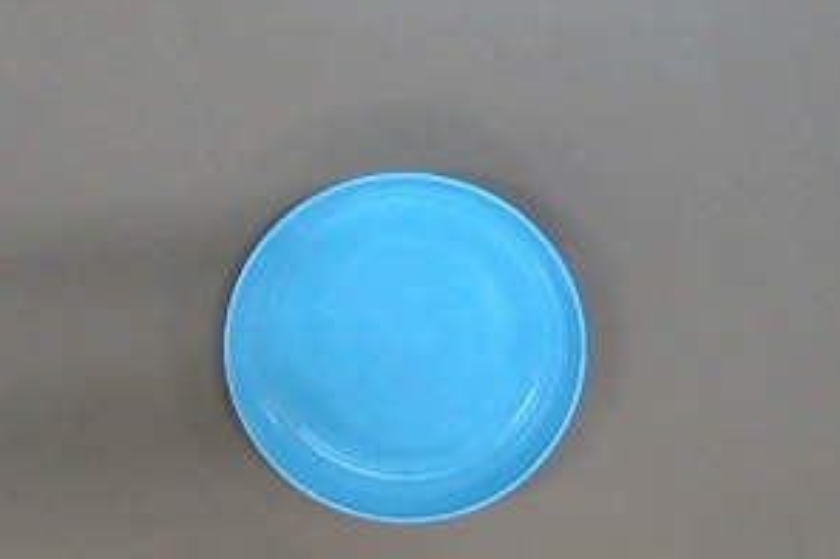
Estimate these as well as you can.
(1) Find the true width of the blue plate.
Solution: 19.9 cm
